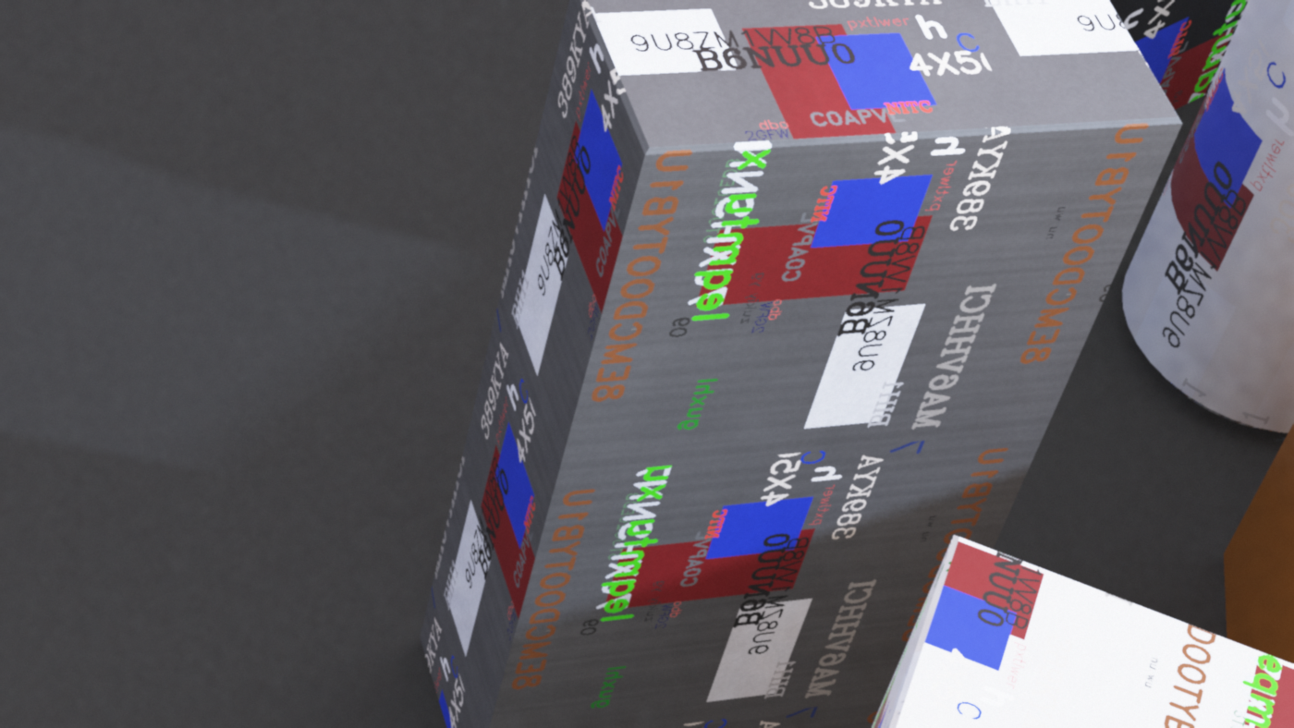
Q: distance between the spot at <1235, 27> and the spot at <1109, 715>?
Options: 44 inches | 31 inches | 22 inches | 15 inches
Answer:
15 inches
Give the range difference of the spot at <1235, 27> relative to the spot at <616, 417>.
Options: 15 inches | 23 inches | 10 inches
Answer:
10 inches
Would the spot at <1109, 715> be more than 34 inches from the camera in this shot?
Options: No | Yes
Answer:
No
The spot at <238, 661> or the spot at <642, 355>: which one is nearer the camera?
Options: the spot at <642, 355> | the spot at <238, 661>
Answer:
the spot at <642, 355>
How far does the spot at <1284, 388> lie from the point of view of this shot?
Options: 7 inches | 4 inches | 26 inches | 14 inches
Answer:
26 inches
